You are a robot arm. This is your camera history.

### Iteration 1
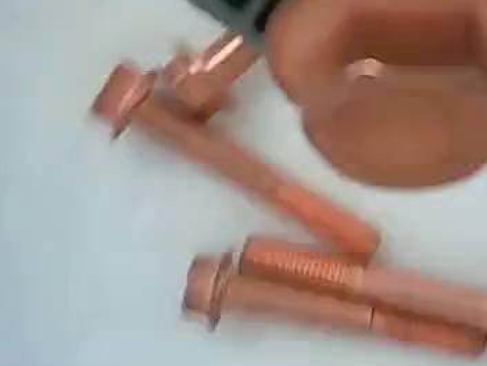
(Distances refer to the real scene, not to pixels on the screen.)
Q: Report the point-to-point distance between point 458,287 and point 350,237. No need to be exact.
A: Just about 2 inches.
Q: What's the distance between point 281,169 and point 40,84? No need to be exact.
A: Approximately 6 inches.
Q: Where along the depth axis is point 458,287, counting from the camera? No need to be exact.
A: That's 11 inches.

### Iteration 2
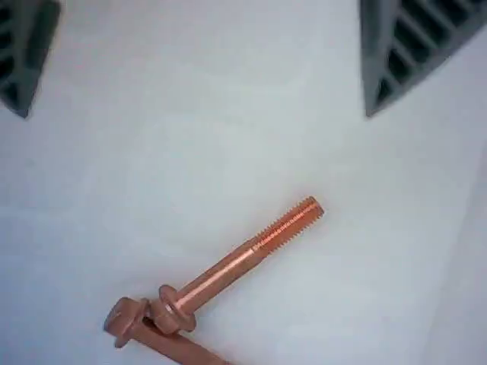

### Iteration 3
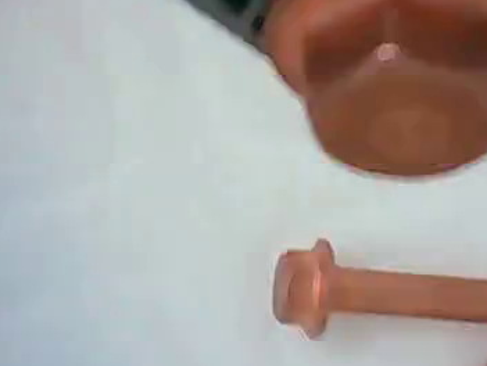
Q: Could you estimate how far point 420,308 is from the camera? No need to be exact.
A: Estimated at 9 inches.
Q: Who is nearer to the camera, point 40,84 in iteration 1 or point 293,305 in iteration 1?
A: It looks like point 293,305 in iteration 1 is nearer.
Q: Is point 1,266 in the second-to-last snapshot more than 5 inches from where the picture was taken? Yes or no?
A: yes
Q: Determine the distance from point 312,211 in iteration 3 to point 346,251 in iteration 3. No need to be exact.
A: Just about 1 inch.
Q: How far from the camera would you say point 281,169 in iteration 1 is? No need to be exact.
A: I'd estimate 13 inches.
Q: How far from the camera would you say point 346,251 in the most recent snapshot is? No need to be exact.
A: Point 346,251 in the most recent snapshot sits about 11 inches away.
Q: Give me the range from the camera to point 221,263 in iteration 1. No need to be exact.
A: Its depth is about 12 inches.
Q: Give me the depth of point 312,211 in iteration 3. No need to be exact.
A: Maybe 11 inches.
